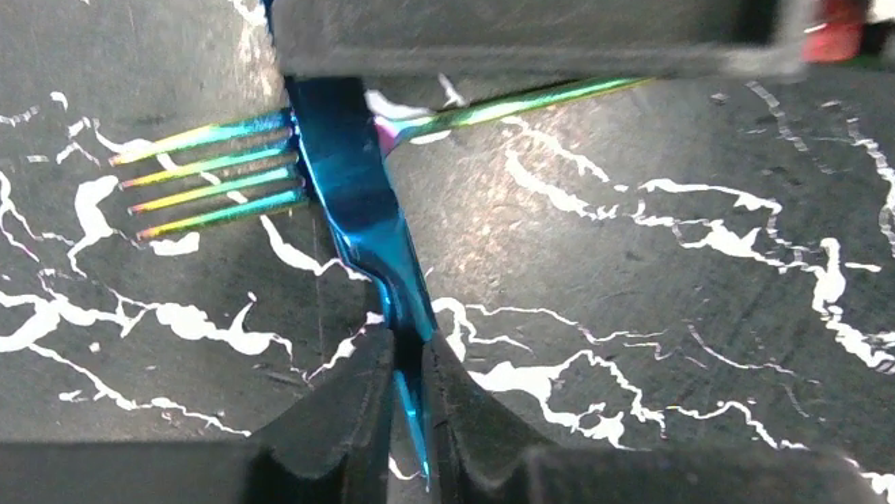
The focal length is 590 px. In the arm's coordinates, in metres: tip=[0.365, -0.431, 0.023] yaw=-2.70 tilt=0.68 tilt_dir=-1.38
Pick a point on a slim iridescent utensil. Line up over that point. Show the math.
Slim iridescent utensil: at (272, 156)
Where the gripper would land: (404, 333)
Error right in the image ≈ -0.031 m
Error up in the image ≈ 0.045 m
Image right, in the arm's axes = (cos(yaw), sin(yaw)) = (cos(-2.70), sin(-2.70)) = (-0.904, -0.427)
Image up, in the arm's axes = (-sin(yaw), cos(yaw)) = (0.427, -0.904)
Move = error right · image right + error up · image up = -0.031 · (-0.904, -0.427) + 0.045 · (0.427, -0.904) = (0.047, -0.027) m
New position = tip + move = (0.365, -0.431) + (0.047, -0.027) = (0.412, -0.458) m
Distance to move = √(0.047² + (-0.027)²) = 0.054 m
Lined up to begin with (within 0.02 m)? 0.054 ≥ 0.02, so no
